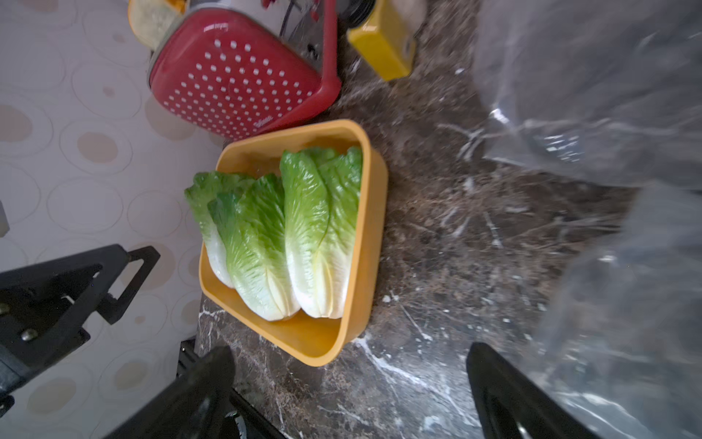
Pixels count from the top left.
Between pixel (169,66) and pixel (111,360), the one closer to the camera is pixel (169,66).
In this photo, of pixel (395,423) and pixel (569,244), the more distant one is pixel (395,423).
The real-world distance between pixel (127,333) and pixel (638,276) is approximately 32 inches.
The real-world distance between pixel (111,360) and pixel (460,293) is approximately 28 inches.
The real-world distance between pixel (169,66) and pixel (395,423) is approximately 19 inches.
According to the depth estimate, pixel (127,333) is 21 inches from the camera.
